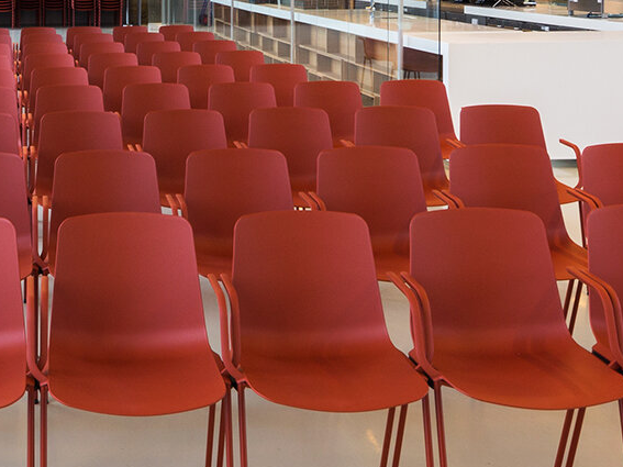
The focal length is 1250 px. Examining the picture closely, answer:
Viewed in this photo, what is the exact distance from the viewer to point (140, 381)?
3.30 m

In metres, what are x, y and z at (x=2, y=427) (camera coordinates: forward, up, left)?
(3.92, -0.62, 0.97)

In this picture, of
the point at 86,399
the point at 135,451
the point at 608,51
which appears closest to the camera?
the point at 86,399

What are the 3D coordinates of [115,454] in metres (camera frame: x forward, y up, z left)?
(3.77, -0.66, 0.58)

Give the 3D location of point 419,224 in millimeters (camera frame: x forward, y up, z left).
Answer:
(3788, 30, -296)

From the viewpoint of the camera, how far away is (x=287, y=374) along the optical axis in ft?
11.3

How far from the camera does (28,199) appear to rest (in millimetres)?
4629

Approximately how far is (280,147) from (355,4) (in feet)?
18.0

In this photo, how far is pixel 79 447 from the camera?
3796mm

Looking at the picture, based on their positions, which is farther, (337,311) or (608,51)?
(608,51)

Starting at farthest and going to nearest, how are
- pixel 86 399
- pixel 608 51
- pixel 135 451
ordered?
1. pixel 608 51
2. pixel 135 451
3. pixel 86 399

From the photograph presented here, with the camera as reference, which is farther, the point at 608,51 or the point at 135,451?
the point at 608,51

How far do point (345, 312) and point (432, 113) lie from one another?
264 cm

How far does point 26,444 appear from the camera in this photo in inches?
136

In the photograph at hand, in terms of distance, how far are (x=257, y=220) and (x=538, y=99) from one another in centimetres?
576

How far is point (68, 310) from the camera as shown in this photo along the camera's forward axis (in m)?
3.48

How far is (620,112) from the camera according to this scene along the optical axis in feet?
30.3

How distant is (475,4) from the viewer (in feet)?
33.9

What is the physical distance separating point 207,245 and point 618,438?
58.7 inches

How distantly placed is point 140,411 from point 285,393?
0.40 meters

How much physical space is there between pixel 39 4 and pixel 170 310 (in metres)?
22.9

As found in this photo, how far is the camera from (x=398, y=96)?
7.26m
